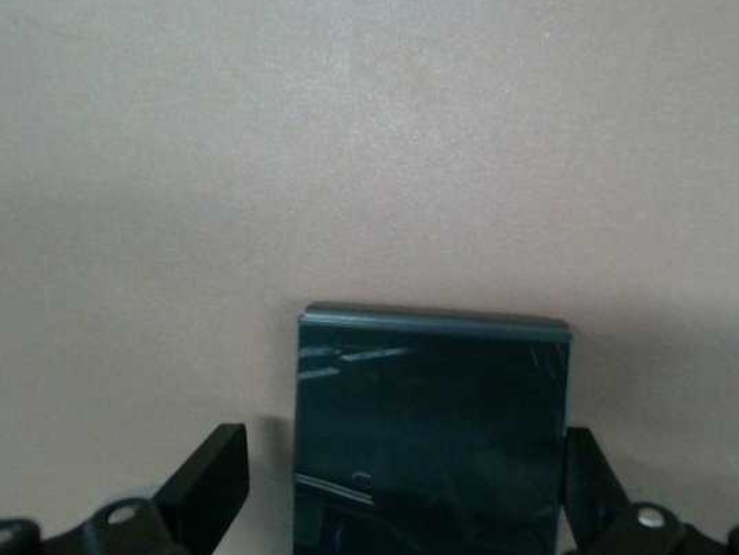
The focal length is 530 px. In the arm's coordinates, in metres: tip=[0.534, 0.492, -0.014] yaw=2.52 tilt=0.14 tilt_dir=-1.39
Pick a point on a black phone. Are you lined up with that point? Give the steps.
Black phone: pixel (430, 444)
Where the gripper would land: (408, 439)
Error right in the image ≈ 0.009 m
Error up in the image ≈ 0.006 m
Image right, in the arm's axes = (cos(yaw), sin(yaw)) = (cos(2.52), sin(2.52)) = (-0.813, 0.582)
Image up, in the arm's axes = (-sin(yaw), cos(yaw)) = (-0.582, -0.813)
Move = error right × image right + error up × image up = 0.009 × (-0.813, 0.582) + 0.006 × (-0.582, -0.813) = (-0.011, 0.000) m
New position = tip + move = (0.534, 0.492) + (-0.011, 0.000) = (0.523, 0.492) m
Length of the move = √((-0.011)² + 0.000²) = 0.011 m
Lined up (within 0.02 m)? 0.011 < 0.02, so yes
